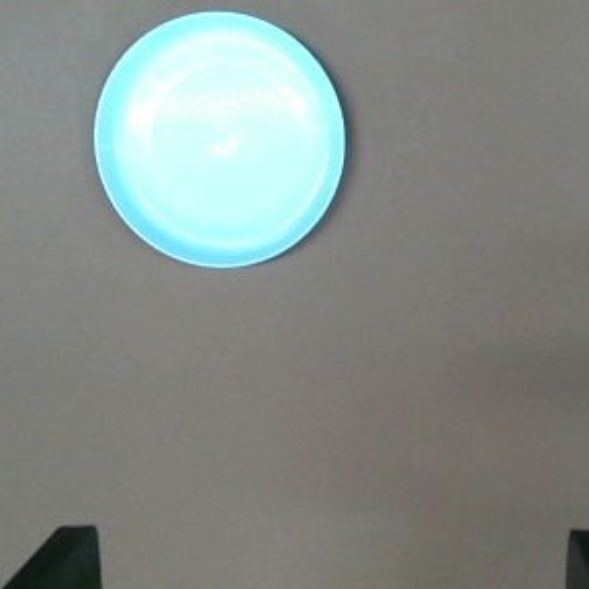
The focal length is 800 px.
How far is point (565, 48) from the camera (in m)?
0.58
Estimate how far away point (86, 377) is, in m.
0.63
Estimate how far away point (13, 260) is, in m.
0.61
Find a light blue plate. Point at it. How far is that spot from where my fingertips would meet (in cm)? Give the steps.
Where the fingertips would meet: pixel (333, 574), depth ≈ 16.4 cm
Light blue plate: pixel (219, 123), depth ≈ 58.8 cm
Forward = object depth − fingertip depth = 58.8 − 16.4 = 42.4 cm
Right of the fingertips ≈ -11.0 cm
Down from the fingertips ≈ -17.4 cm
Total distance = √(forward² + right² + down²) = √(42.4² + (-11.0)² + (-17.4)²) = 47.1 cm
